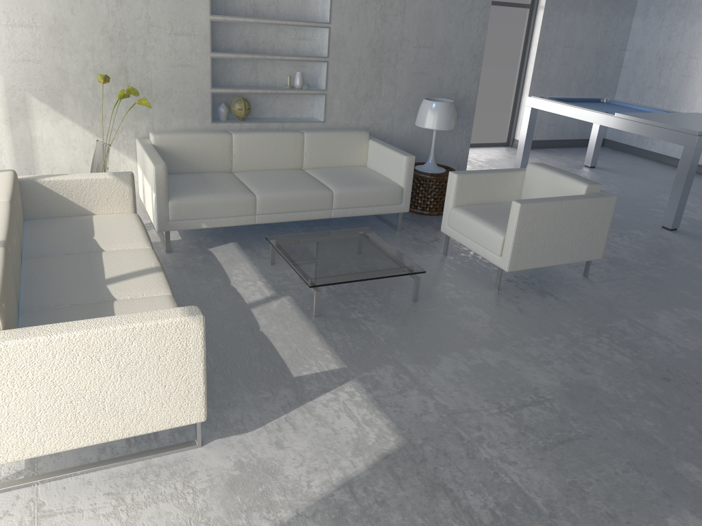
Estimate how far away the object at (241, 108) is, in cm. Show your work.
Edge pixels: (247, 99), (234, 116)
Actual size ≈ 16.4 cm
Size in the image = √((247 − 234)² + (116 − 99)²) = 21 px
Focal length ≈ 610 px
Depth = focal length × actual size ÷ size in the image = 610 × 16.4 ÷ 21 = 476.4 cm
